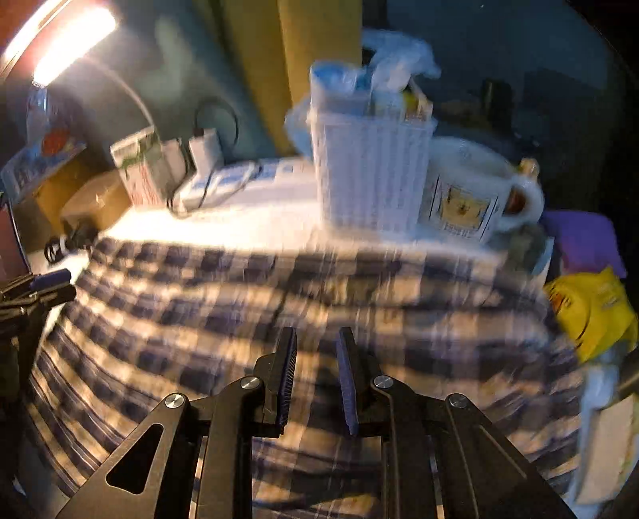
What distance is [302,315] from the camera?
159 millimetres

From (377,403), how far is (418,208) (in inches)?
6.82

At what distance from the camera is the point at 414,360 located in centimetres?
12.6

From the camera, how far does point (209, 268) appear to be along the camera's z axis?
20.0 centimetres

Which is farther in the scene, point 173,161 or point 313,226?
point 173,161

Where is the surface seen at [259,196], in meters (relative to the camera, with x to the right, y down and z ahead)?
(-0.066, -0.086, 0.270)

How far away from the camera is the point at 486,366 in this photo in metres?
0.111

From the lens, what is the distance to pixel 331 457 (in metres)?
0.104

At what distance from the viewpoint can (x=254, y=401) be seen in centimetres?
7.1

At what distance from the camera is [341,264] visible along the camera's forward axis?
17.0 cm

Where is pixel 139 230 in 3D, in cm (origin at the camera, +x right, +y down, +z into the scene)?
(-24.4, -5.8, 27.4)

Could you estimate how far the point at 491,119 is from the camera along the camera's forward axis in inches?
16.31

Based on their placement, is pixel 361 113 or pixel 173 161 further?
pixel 173 161

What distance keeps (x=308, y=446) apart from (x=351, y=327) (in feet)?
0.248

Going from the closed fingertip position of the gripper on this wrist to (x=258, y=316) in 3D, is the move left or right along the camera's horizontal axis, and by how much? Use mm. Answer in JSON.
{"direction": "left", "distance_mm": 41}

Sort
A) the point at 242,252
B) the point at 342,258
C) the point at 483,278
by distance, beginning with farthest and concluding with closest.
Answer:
the point at 242,252 → the point at 342,258 → the point at 483,278

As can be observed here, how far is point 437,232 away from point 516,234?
8.6cm

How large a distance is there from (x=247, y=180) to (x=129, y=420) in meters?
0.278

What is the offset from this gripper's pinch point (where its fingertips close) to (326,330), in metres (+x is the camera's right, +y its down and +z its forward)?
(0.005, 0.000, 0.021)

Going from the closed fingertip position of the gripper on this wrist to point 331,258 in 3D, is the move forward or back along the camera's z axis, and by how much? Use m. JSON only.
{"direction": "forward", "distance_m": 0.046}

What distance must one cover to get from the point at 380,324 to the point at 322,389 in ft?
0.169

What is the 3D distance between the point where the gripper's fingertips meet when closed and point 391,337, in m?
0.043

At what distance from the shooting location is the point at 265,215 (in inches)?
10.39

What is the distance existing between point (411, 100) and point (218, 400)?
21.0 cm

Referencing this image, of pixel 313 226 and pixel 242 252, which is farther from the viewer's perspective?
pixel 313 226

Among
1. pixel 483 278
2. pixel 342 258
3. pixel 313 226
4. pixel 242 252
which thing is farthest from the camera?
pixel 313 226

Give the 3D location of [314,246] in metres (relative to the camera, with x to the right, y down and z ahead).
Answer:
(-0.003, -0.024, 0.229)
